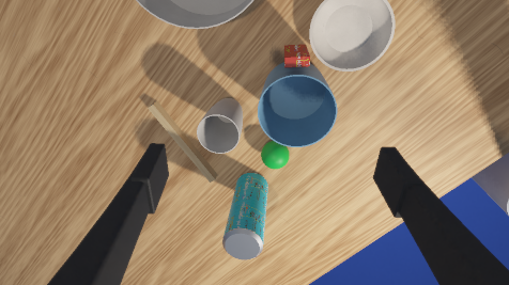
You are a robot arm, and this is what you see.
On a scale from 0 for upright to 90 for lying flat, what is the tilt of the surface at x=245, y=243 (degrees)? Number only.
90

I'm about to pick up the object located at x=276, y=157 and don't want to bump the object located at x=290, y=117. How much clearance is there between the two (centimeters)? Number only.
3.3

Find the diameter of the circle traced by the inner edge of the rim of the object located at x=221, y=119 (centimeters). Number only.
5.3

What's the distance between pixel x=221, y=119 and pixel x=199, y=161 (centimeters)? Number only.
8.0

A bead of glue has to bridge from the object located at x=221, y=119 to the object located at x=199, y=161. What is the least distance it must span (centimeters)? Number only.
6.1

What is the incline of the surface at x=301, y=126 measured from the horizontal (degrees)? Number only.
88

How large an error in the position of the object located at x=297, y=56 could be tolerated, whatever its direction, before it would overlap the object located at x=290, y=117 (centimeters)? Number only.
0.6

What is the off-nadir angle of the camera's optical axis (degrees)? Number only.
29

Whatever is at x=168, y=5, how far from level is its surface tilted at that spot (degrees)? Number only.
80

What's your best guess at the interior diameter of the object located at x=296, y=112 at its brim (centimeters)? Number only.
9.0

